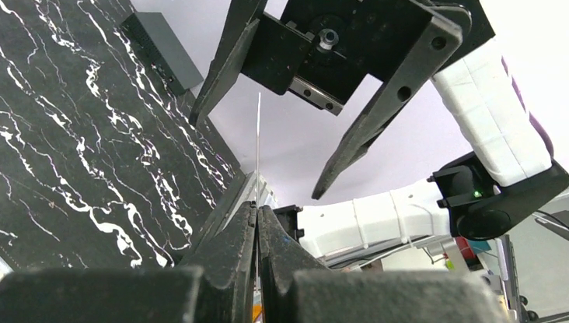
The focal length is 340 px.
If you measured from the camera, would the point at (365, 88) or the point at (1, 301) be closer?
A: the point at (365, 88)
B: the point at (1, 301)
B: the point at (1, 301)
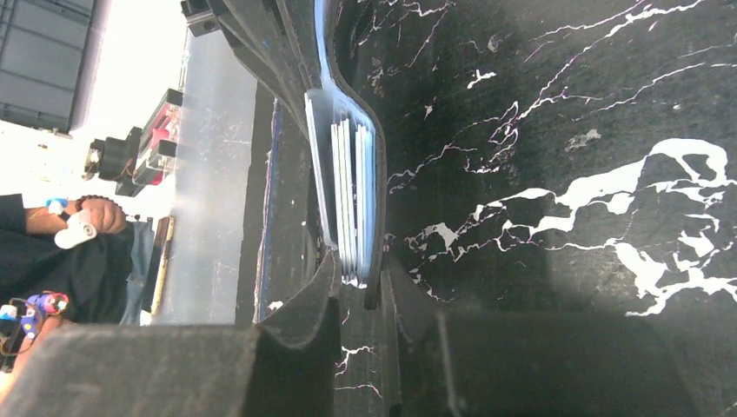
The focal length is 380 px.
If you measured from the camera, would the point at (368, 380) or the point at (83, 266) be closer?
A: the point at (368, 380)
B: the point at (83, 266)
A: the point at (368, 380)
